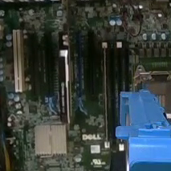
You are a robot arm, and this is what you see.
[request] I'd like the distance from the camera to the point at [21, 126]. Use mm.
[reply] 470 mm.
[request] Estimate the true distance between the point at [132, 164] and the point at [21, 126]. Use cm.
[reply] 38.3 cm.
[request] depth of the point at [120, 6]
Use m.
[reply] 0.434 m.
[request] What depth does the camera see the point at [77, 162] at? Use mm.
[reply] 469 mm.
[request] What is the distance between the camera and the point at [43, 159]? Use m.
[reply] 0.472 m.
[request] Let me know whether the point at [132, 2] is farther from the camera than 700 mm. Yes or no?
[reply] No.
